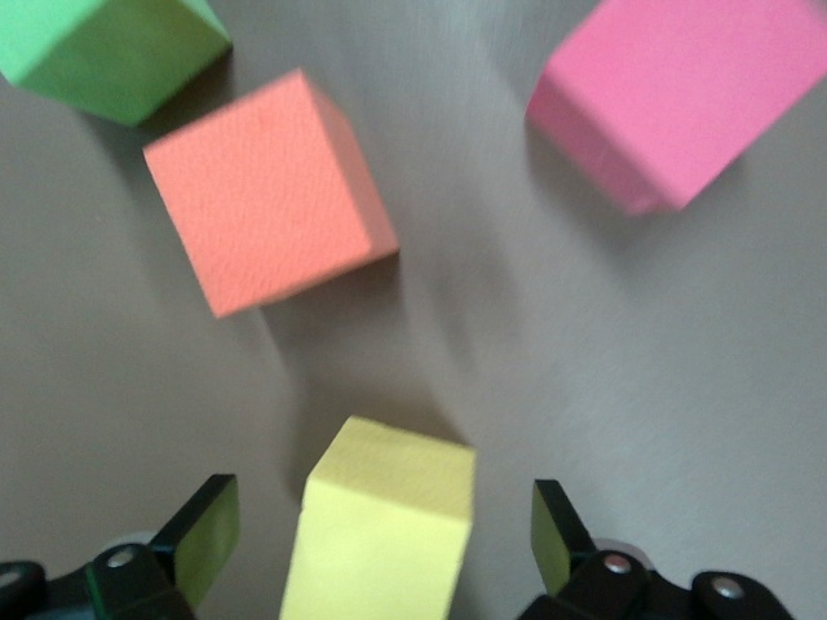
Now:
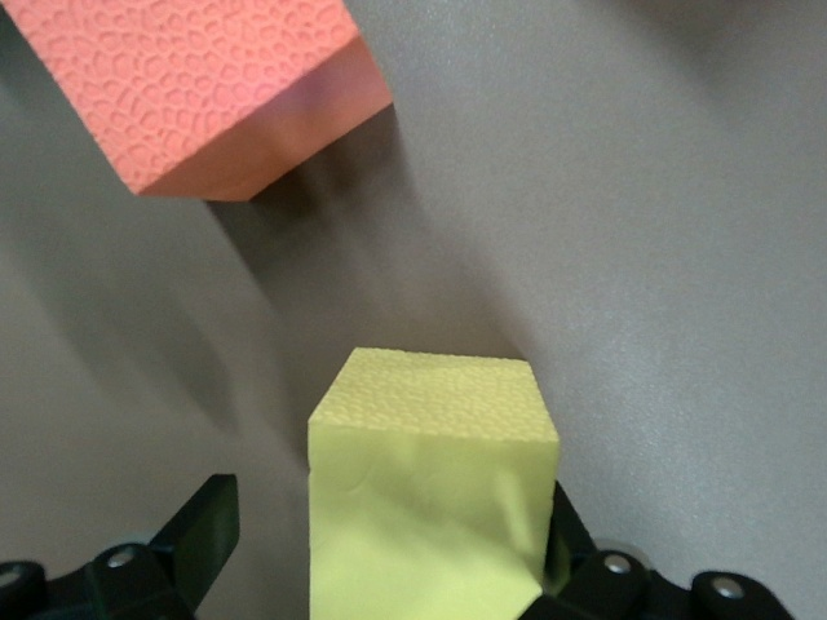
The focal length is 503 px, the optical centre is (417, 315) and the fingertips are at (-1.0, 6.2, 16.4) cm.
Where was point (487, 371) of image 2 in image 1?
[439, 456]
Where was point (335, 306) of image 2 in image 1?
[337, 381]
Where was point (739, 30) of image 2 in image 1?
[650, 241]
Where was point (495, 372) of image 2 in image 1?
[444, 458]
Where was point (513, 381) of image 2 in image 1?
[455, 469]
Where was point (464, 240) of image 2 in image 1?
[436, 352]
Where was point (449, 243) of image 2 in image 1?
[425, 352]
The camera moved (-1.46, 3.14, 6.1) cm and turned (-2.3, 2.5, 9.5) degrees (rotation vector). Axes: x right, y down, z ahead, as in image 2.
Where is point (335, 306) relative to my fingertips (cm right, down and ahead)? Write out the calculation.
Same point in image 1: (337, 381)
Lens distortion: small
Corrected for the turn = (337, 381) rotated by (2.3, -2.5, -9.5) degrees = (325, 375)
Shift in y = 375 - 306 = 69 px
Pixels from centre = 375 - 315 = 60 px
Depth = (focal length * move down - pixels from centre * move ahead) / shift = (503 * 3.14 - 60 * 6.1) / 69 = (1579.42 - 366) / 69 = 1213.42 / 69 = 17.6 cm
Right of the camera = (x - centre x) * depth / focal length = (335 - 417) * 17.6 / 503 = -2.9 cm
Down from the camera = (y - centre y) * depth / focal length = (306 - 315) * 17.6 / 503 = -0.3 cm
Offset = (right, down, depth) - fingertips = (-2.9, -0.3, 17.6) - (-1.0, 6.2, 16.4) = (-1.9, -6.5, 1.2) cm
Would the fingertips close on that exact spot? no
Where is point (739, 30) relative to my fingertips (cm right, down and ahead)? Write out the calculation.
Same point in image 1: (650, 241)
Lens distortion: small
Corrected for the turn = (650, 241) rotated by (2.3, -2.5, -9.5) degrees = (609, 187)
Shift in y = 187 - 30 = 157 px
Pixels from centre = 187 - 315 = -128 px
Depth = (focal length * move down - pixels from centre * move ahead) / shift = (503 * 3.14 - (-128) * 6.1) / 157 = (1579.42 - (-780.8)) / 157 = 2360.22 / 157 = 15.0 cm
Right of the camera = (x - centre x) * depth / focal length = (739 - 417) * 15.0 / 503 = 9.6 cm
Down from the camera = (y - centre y) * depth / focal length = (30 - 315) * 15.0 / 503 = -8.5 cm
Offset = (right, down, depth) - fingertips = (9.6, -8.5, 15.0) - (-1.0, 6.2, 16.4) = (10.6, -14.7, -1.4) cm
Would the fingertips close on that exact spot? no
